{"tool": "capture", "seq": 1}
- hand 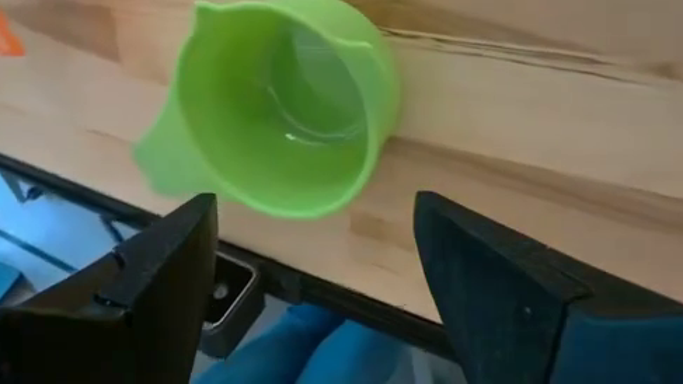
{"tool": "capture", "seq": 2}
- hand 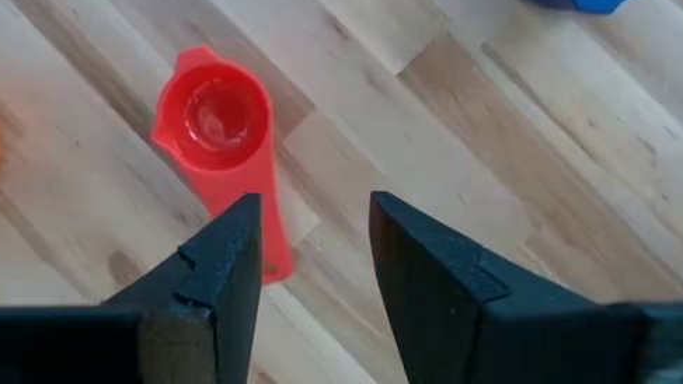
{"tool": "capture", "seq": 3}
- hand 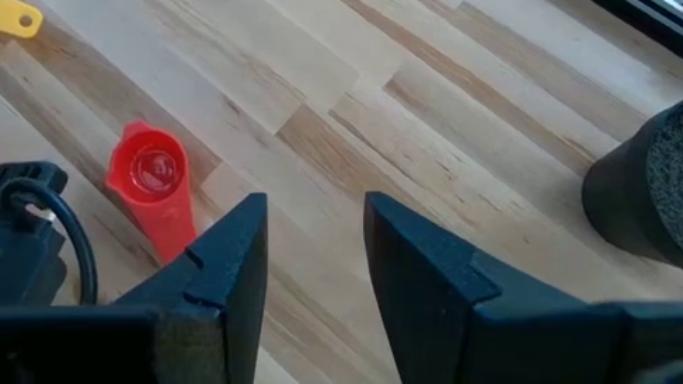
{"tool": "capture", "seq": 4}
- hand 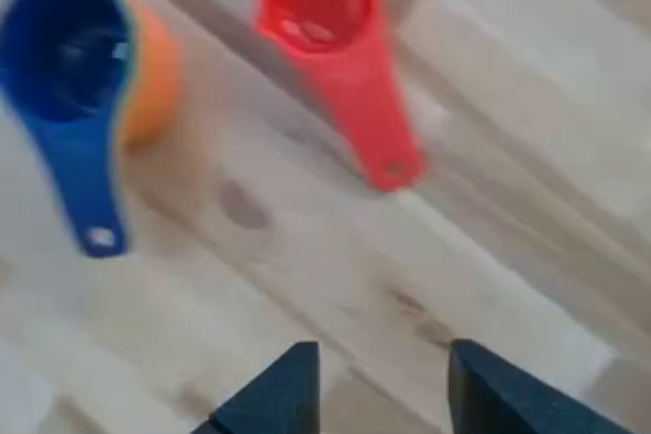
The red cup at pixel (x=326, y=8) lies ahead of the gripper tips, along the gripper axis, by 251 mm.
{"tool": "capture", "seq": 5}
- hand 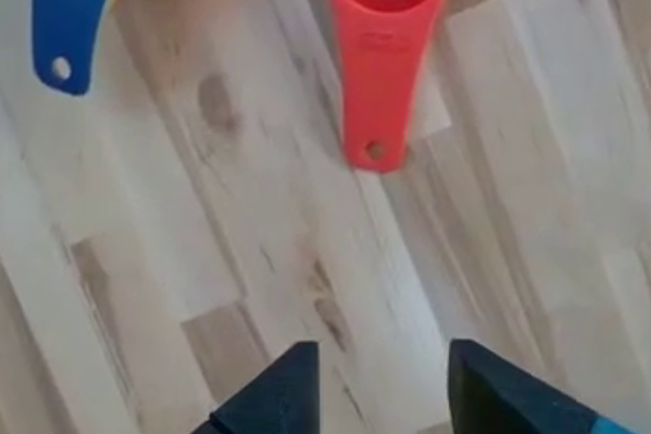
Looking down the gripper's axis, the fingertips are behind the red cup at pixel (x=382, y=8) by 209 mm.
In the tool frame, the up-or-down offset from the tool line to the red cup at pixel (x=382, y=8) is 68 mm up.
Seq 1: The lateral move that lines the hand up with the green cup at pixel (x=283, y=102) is 9 mm to the left.
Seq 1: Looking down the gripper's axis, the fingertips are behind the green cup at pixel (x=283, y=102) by 100 mm.
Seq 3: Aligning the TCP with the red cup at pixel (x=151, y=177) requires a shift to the left.
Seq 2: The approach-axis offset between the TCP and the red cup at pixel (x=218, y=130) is 151 mm.
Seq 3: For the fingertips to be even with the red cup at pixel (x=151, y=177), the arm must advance 245 mm.
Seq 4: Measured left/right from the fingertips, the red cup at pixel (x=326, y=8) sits 16 mm to the left.
